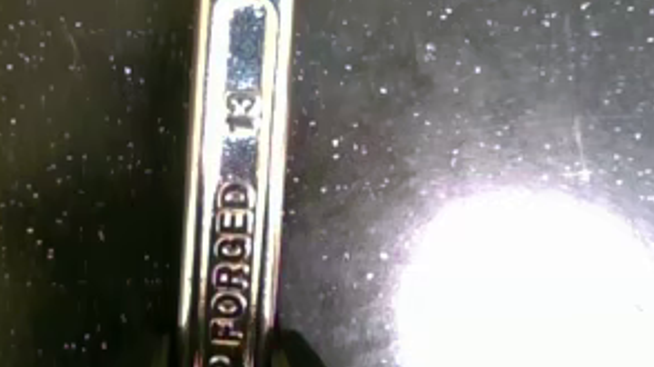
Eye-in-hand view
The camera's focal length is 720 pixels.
What is the true 3D distance from the wrench at <243, 90> to the spot at pixel <410, 354>? Around 4.4 centimetres
What's the distance to the wrench at <243, 90> from the camera position? Around 9.1 centimetres
Can you measure the spot at pixel <341, 32> to the spot at pixel <265, 243>? Around 3.0 centimetres
Depth reading at the spot at pixel <486, 243>? Around 10.6 centimetres
Judge whether the spot at pixel <543, 259> lies more than 5 centimetres away from the camera. Reply YES or NO. YES
At what distance from the camera does the spot at pixel <410, 354> appear? Around 10.6 centimetres
